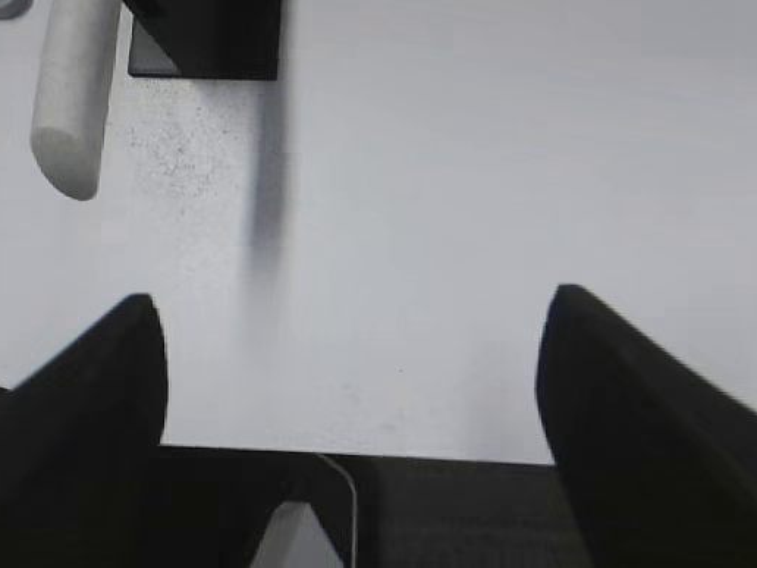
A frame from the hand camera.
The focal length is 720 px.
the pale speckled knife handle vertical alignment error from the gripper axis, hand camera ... 0.017 m up.
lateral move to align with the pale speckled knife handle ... 0.085 m to the left.
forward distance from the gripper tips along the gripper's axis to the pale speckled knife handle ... 0.127 m.
